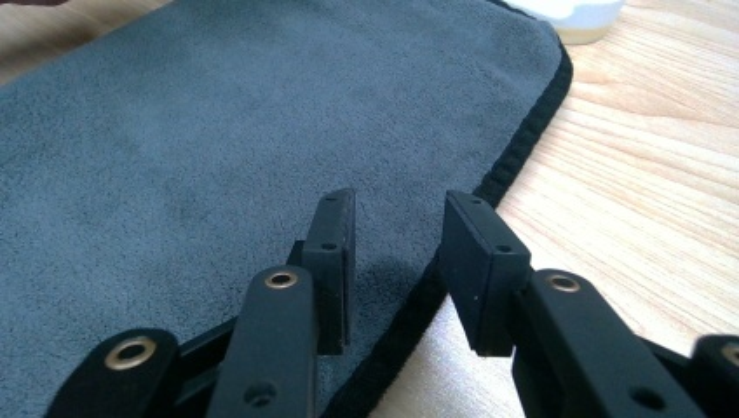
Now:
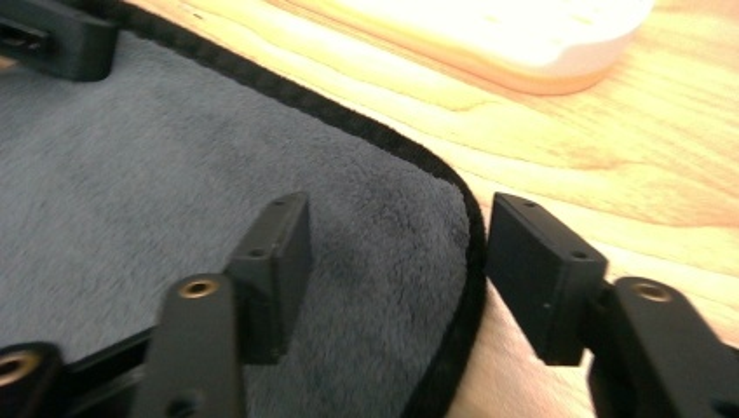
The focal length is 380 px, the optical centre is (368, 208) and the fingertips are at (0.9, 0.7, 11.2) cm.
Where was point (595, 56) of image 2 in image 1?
[596, 15]
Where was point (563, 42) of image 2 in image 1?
[576, 2]
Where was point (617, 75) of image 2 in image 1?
[610, 39]
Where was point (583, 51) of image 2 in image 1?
[588, 9]
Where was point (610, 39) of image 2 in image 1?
[606, 3]
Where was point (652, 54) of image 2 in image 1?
[632, 30]
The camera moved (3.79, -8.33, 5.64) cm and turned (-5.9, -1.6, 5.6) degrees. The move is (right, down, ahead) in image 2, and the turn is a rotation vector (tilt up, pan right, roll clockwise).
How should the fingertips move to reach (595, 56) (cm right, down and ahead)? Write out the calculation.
Same point in image 1: (596, 15)
Lens distortion: small
Without the rotation = (596, 15) rotated by (5.9, 1.6, -5.6) degrees = (602, -65)
Disparity in y = -65 - 56 = -121 px
Pixels from centre = -65 - 208 = -273 px
Depth = (focal length · move down - pixels from centre · move ahead) / disparity = (380 · (-8.33) - (-273) · 5.64) / (-121) = (-3165.4 - (-1539.72)) / (-121) = -1625.68 / (-121) = 13.4 cm
Right of the camera = (x - centre x) · depth / focal length = (595 - 368) · 13.4 / 380 = 8.0 cm
Down from the camera = (y - centre y) · depth / focal length = (56 - 208) · 13.4 / 380 = -5.4 cm
Offset = (right, down, depth) - fingertips = (8.0, -5.4, 13.4) - (0.9, 0.7, 11.2) = (7.1, -6.1, 2.2) cm
Between the fingers? no
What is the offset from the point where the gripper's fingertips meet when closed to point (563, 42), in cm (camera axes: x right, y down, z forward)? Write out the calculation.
Same point in image 1: (576, 2)
Lens distortion: small
Without the rotation = (576, 2) rotated by (5.9, 1.6, -5.6) degrees = (580, -78)
Disparity in y = -78 - 42 = -120 px
Pixels from centre = -78 - 208 = -286 px
Depth = (focal length · move down - pixels from centre · move ahead) / disparity = (380 · (-8.33) - (-286) · 5.64) / (-120) = (-3165.4 - (-1613.04)) / (-120) = -1552.36 / (-120) = 12.9 cm
Right of the camera = (x - centre x) · depth / focal length = (563 - 368) · 12.9 / 380 = 6.6 cm
Down from the camera = (y - centre y) · depth / focal length = (42 - 208) · 12.9 / 380 = -5.6 cm
Offset = (right, down, depth) - fingertips = (6.6, -5.6, 12.9) - (0.9, 0.7, 11.2) = (5.7, -6.3, 1.7) cm
Between the fingers? no
